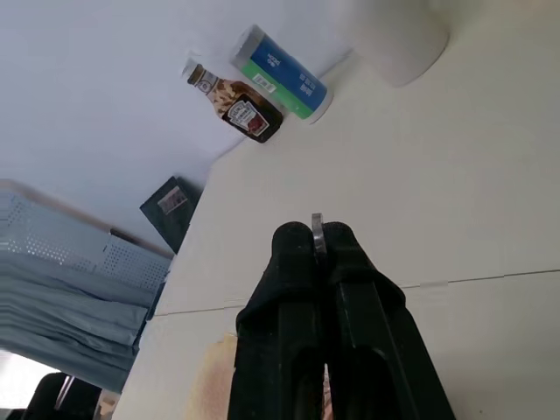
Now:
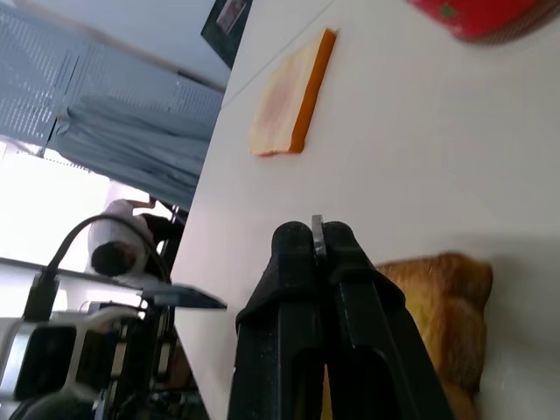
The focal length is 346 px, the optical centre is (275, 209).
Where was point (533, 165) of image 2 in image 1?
out of view
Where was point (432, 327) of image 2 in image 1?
out of view
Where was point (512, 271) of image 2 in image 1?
out of view
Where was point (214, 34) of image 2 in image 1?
[154, 211]
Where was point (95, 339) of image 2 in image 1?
out of view
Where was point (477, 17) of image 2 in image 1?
out of view
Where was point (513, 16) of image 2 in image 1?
out of view
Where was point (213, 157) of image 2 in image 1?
[143, 379]
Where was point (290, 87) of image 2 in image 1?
hidden
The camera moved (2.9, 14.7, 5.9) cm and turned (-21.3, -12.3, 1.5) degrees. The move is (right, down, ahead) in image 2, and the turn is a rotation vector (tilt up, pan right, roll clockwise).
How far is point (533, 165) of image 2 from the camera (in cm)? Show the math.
Match in image 1: out of view, so can't triangulate
Estimated depth ≈ 11.5 cm
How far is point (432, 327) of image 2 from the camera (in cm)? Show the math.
Match in image 1: out of view, so can't triangulate
Estimated depth ≈ 11.0 cm
